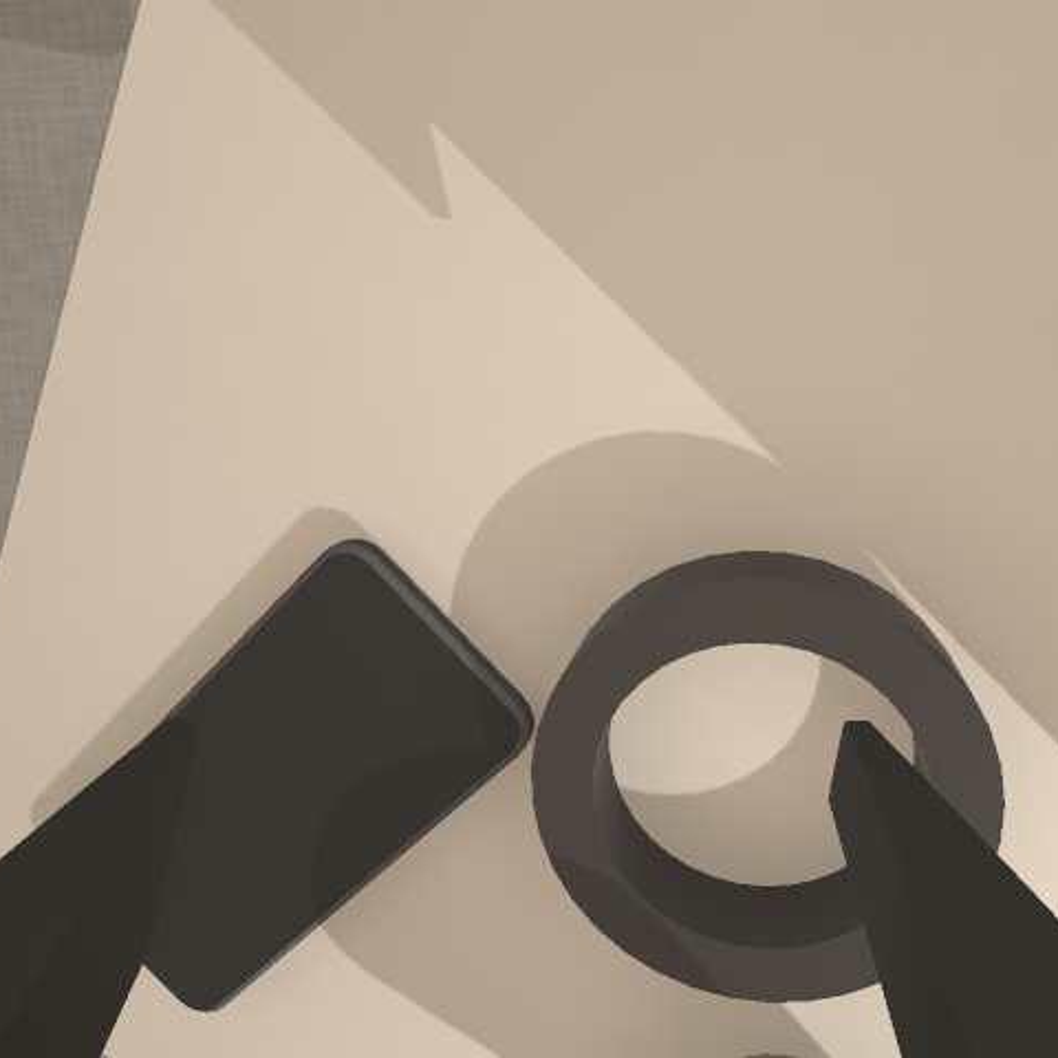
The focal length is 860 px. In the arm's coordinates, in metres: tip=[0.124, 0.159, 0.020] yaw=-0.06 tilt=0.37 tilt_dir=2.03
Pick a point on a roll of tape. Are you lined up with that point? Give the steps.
Roll of tape: pixel (679, 898)
Spot straight below the gripper: (617, 590)
Gap right in the picture ≈ 0.019 m
Gap up in the picture ≈ -0.074 m
Picture right, in the arm's axes = (cos(yaw), sin(yaw)) = (cos(-0.06), sin(-0.06)) = (0.998, -0.060)
Picture up, in the arm's axes = (-sin(yaw), cos(yaw)) = (0.060, 0.998)
Move = gap right × picture right + gap up × picture up = 0.019 × (0.998, -0.060) + (-0.074) × (0.060, 0.998) = (0.015, -0.075) m
New position = tip + move = (0.124, 0.159) + (0.015, -0.075) = (0.139, 0.084) m
Distance to move = √(0.015² + (-0.075)²) = 0.076 m
Lined up (within 0.02 m)? 0.076 ≥ 0.02, so no
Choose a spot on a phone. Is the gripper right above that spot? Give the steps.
Phone: pixel (325, 763)
Spot straight below the gripper: (617, 590)
Gap right in the picture ≈ -0.077 m
Gap up in the picture ≈ -0.051 m
Picture right, in the arm's axes = (cos(yaw), sin(yaw)) = (cos(-0.06), sin(-0.06)) = (0.998, -0.060)
Picture up, in the arm's axes = (-sin(yaw), cos(yaw)) = (0.060, 0.998)
Move = gap right × picture right + gap up × picture up = -0.077 × (0.998, -0.060) + (-0.051) × (0.060, 0.998) = (-0.080, -0.046) m
New position = tip + move = (0.124, 0.159) + (-0.080, -0.046) = (0.044, 0.113) m
Distance to move = √((-0.080)² + (-0.046)²) = 0.092 m
Lined up (within 0.02 m)? 0.092 ≥ 0.02, so no
